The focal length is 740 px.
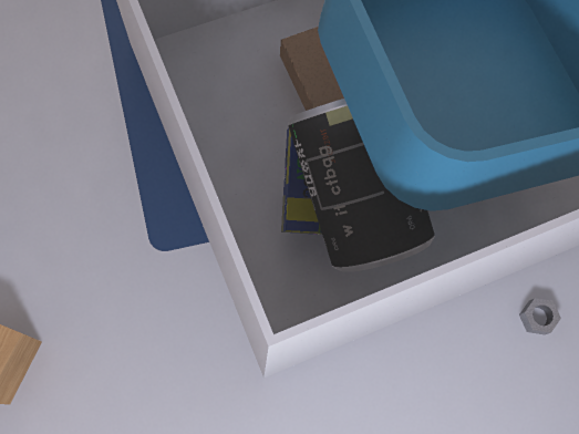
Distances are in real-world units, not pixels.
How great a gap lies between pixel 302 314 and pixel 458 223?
14.9cm

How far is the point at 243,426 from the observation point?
0.548 metres

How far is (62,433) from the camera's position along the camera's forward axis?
0.541 metres

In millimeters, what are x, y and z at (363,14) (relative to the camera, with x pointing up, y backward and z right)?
(111, -405, 41)

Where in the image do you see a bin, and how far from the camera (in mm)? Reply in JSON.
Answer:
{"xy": [482, 78], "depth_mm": 468}

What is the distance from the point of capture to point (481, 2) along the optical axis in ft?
1.632

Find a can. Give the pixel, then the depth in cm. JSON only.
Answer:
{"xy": [353, 194], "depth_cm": 46.8}

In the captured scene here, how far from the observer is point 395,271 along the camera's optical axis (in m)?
0.582

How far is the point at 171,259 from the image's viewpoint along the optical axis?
22.87 inches

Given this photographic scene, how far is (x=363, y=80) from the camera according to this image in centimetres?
41.5

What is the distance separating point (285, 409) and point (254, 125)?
23.0 centimetres

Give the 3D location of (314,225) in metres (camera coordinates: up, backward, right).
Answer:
(-0.006, -0.538, 0.019)

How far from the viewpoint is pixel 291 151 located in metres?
0.539

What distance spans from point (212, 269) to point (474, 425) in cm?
23.6

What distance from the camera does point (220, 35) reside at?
63.3 cm

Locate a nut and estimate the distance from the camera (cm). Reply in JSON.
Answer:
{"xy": [547, 310], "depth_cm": 57.6}
